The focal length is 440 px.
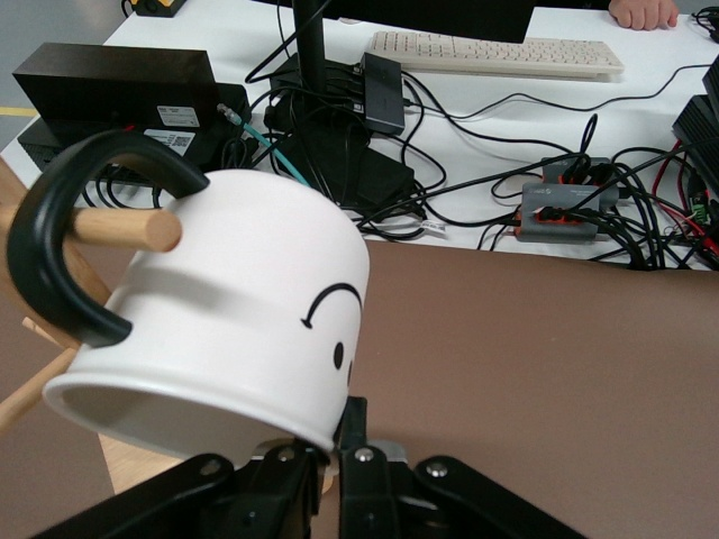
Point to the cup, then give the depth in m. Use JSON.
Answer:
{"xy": [225, 320], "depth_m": 0.109}

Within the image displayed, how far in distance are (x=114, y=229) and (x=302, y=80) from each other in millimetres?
571

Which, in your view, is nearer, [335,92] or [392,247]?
[392,247]

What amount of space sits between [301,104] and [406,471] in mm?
586

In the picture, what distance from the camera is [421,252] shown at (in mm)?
522

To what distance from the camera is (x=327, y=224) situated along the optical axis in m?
0.139

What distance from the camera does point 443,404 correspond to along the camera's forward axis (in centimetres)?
41.3

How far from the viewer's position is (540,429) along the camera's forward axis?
400 mm

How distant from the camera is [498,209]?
0.577 metres

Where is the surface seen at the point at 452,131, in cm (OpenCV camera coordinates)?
(13.9, -22.2, 67.6)

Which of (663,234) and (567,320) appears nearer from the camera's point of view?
(567,320)

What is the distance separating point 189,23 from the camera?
88.2 cm

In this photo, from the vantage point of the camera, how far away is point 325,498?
366 mm

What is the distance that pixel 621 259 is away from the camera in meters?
0.525

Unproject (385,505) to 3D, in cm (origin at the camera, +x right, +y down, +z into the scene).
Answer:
(0.5, 4.9, 9.1)

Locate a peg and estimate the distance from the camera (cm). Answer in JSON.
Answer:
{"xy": [118, 227], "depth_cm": 9.7}

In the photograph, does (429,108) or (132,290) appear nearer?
(132,290)

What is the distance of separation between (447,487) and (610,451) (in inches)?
14.39

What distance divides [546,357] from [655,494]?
0.141 metres

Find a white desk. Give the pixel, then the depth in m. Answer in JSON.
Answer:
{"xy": [472, 100], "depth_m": 0.725}
